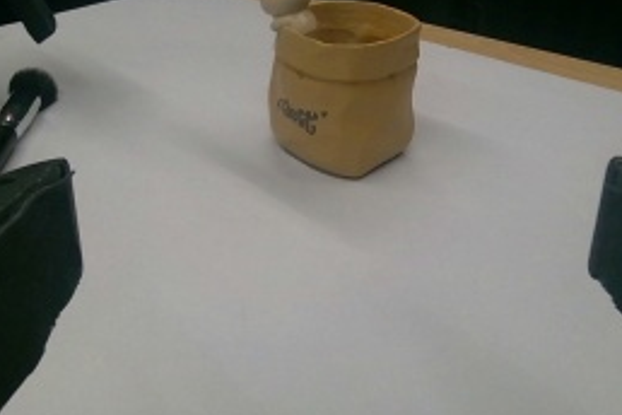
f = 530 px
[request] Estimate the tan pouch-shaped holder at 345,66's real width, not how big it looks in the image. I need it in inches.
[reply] 3.0
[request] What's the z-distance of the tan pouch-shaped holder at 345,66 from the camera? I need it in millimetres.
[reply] 253
